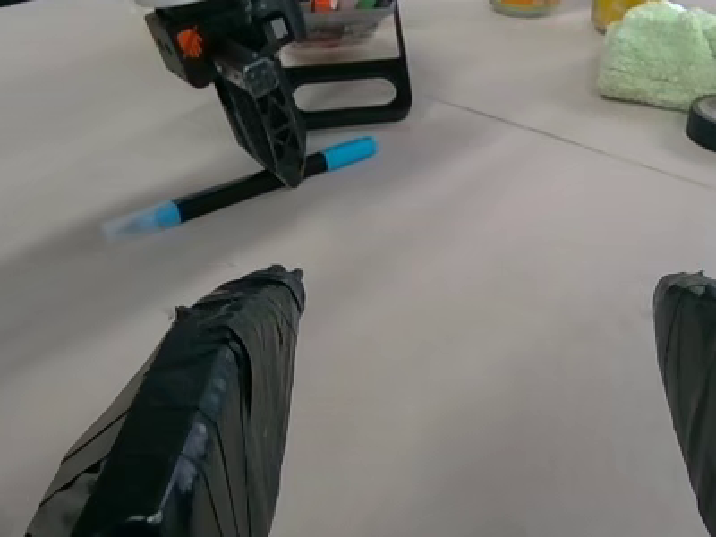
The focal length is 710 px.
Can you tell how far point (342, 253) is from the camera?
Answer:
Somewhere near 0.299 metres.
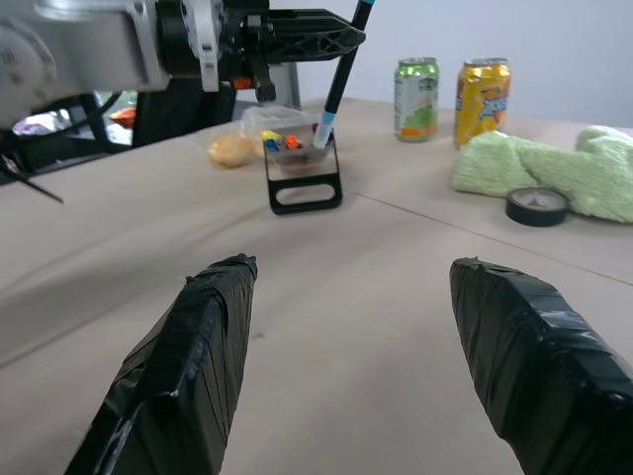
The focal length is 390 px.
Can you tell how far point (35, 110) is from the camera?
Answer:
Somewhere near 0.240 metres.
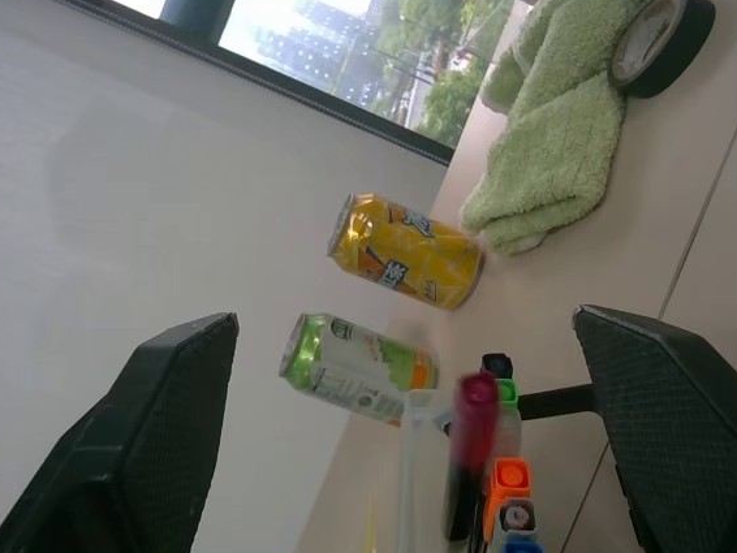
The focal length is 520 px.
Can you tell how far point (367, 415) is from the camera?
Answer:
Somewhere near 0.370 metres.
